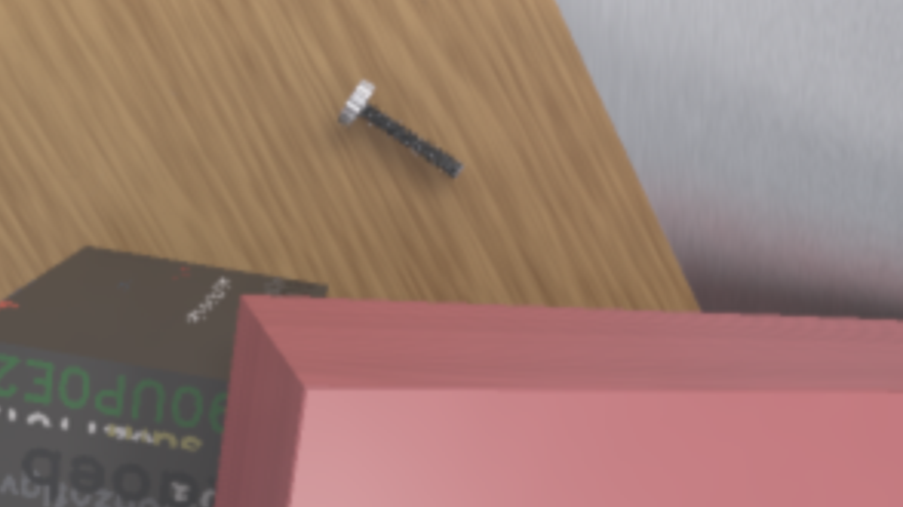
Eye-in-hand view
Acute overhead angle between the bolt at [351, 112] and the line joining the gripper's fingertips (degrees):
32°
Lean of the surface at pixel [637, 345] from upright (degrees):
0°
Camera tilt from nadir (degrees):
13°
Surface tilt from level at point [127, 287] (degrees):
90°
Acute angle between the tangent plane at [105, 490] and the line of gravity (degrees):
90°
